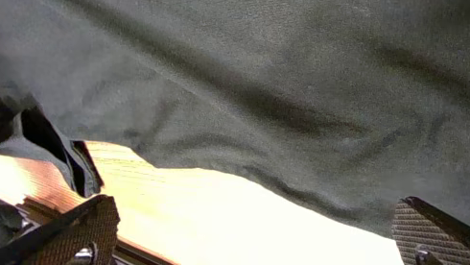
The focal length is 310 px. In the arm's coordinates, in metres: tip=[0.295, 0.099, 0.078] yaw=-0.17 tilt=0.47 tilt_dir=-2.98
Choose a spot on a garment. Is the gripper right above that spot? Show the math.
Garment: pixel (325, 61)
Where the gripper would land: (329, 83)
Error right in the image ≈ -0.004 m
Error up in the image ≈ 0.011 m
Image right, in the arm's axes = (cos(yaw), sin(yaw)) = (cos(-0.17), sin(-0.17)) = (0.986, -0.169)
Image up, in the arm's axes = (-sin(yaw), cos(yaw)) = (0.169, 0.986)
Move = error right * image right + error up * image up = -0.004 * (0.986, -0.169) + 0.011 * (0.169, 0.986) = (-0.002, 0.012) m
Target = tip + move = (0.295, 0.099) + (-0.002, 0.012) = (0.293, 0.111) m
Distance to move = sqrt((-0.002)^2 + 0.012^2) = 0.012 m
Lined up (within 0.02 m)? 0.012 < 0.02, so yes
